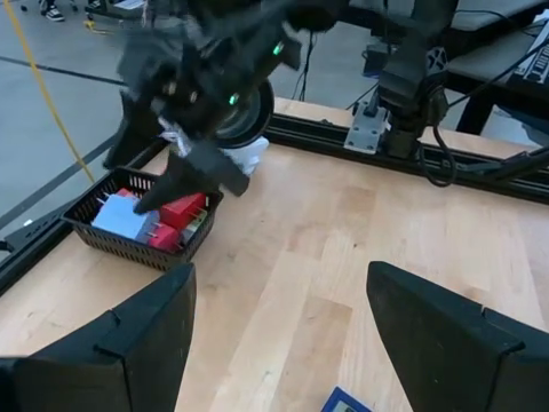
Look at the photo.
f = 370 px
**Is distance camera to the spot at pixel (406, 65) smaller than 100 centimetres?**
yes

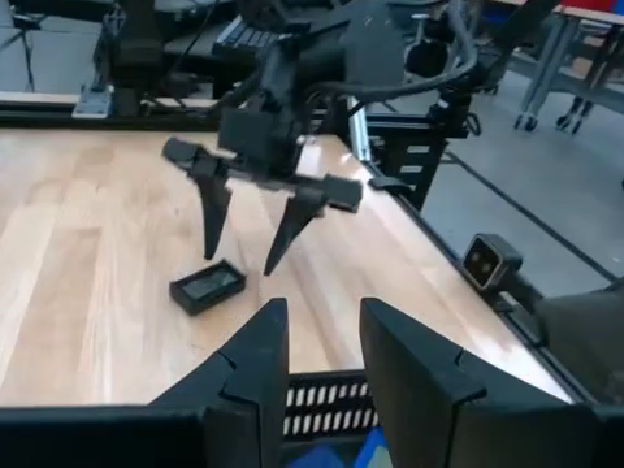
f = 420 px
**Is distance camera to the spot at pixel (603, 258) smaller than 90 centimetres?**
no

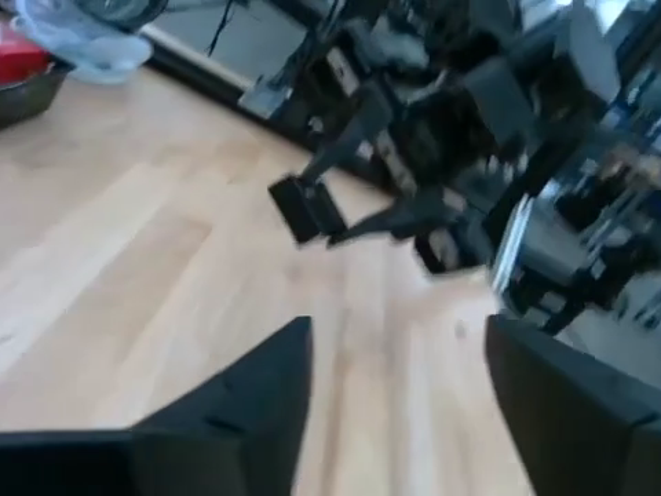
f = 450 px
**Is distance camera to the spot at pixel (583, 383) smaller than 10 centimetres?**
yes

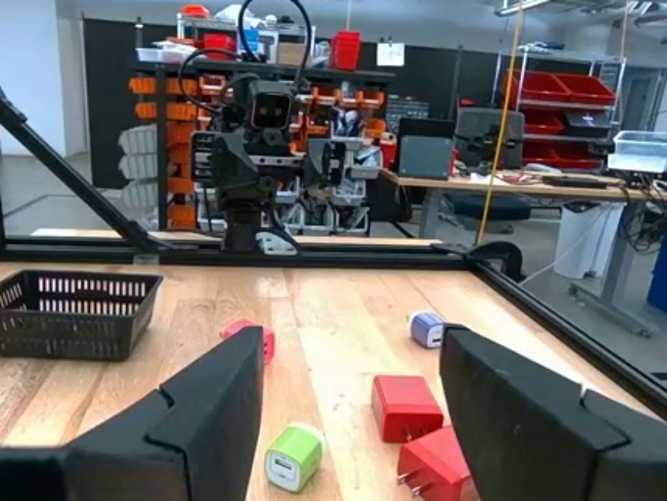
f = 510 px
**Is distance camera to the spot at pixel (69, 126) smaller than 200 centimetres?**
no

